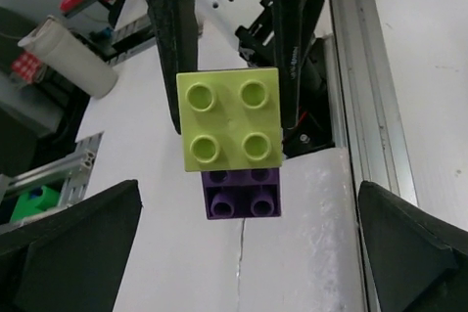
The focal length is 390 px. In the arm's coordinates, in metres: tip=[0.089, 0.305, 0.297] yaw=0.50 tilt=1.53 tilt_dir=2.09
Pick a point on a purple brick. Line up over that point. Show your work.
Purple brick: at (236, 194)
Where the gripper would land: (248, 189)
Gap right in the picture ≈ -0.008 m
Gap up in the picture ≈ 0.002 m
Picture right, in the arm's axes = (cos(yaw), sin(yaw)) = (cos(0.50), sin(0.50)) = (0.878, 0.479)
Picture up, in the arm's axes = (-sin(yaw), cos(yaw)) = (-0.479, 0.878)
Move = gap right · picture right + gap up · picture up = -0.008 · (0.878, 0.479) + 0.002 · (-0.479, 0.878) = (-0.008, -0.002) m
Goal = tip + move = (0.089, 0.305) + (-0.008, -0.002) = (0.081, 0.303) m
Length of the move = √((-0.008)² + (-0.002)²) = 0.008 m
Lined up before the move (within 0.02 m)? 0.008 < 0.02, so yes
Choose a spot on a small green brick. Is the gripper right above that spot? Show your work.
Small green brick: at (229, 108)
Where the gripper would land: (248, 189)
Gap right in the picture ≈ 0.016 m, after correcting for the viewing angle (in raw pixels, the point is left of the landing spot)
Gap up in the picture ≈ 0.005 m
Picture right, in the arm's axes = (cos(yaw), sin(yaw)) = (cos(0.50), sin(0.50)) = (0.878, 0.479)
Picture up, in the arm's axes = (-sin(yaw), cos(yaw)) = (-0.479, 0.878)
Move = gap right · picture right + gap up · picture up = 0.016 · (0.878, 0.479) + 0.005 · (-0.479, 0.878) = (0.012, 0.012) m
Goal = tip + move = (0.089, 0.305) + (0.012, 0.012) = (0.101, 0.317) m
Length of the move = √(0.012² + 0.012²) = 0.017 m
Lined up (within 0.02 m)? 0.017 < 0.02, so yes
